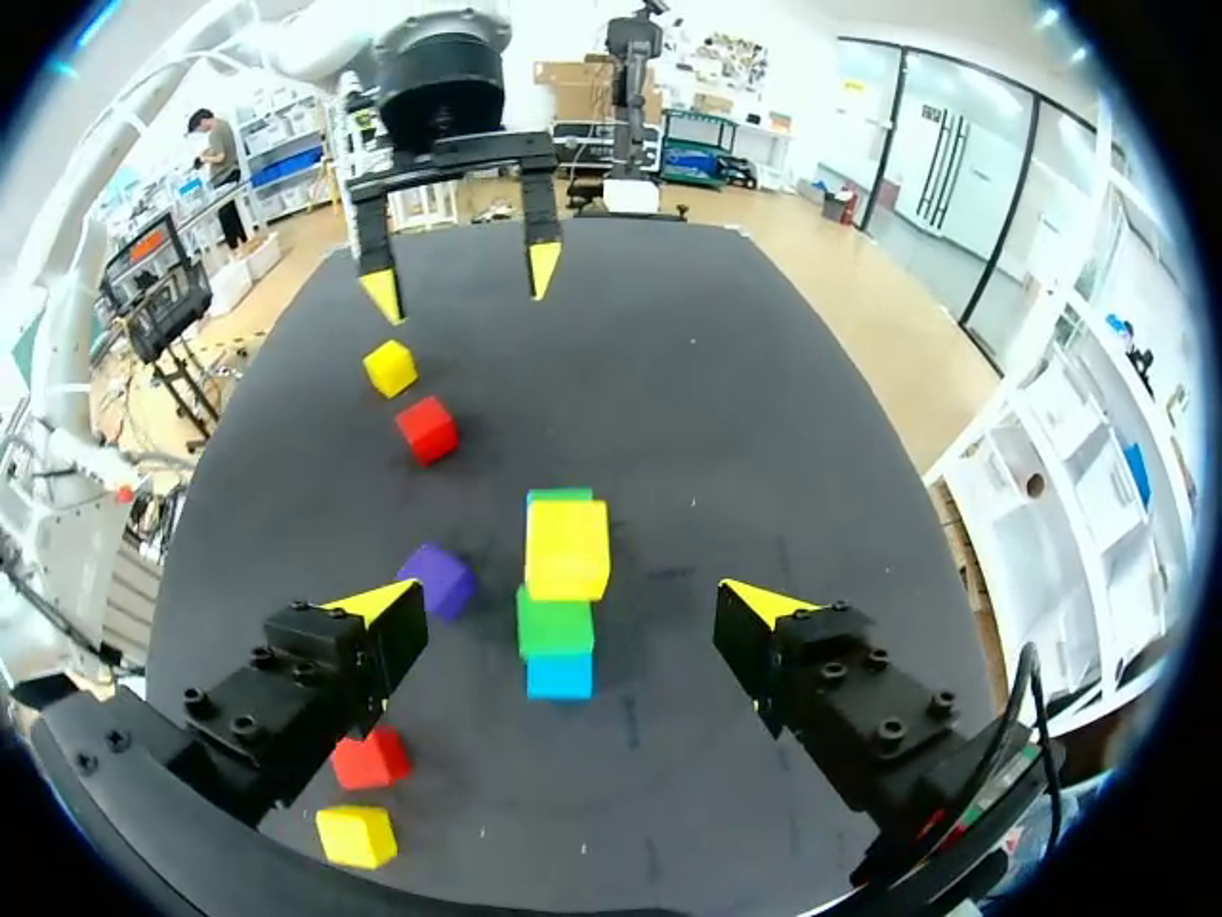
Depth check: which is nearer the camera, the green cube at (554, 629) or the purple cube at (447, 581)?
The green cube.

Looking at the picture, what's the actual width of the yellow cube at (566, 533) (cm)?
3.0 centimeters.

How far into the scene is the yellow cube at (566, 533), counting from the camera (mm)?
149 millimeters.

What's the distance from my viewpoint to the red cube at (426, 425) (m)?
0.257 meters.

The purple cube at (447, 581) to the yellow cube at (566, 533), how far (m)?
0.086 meters.

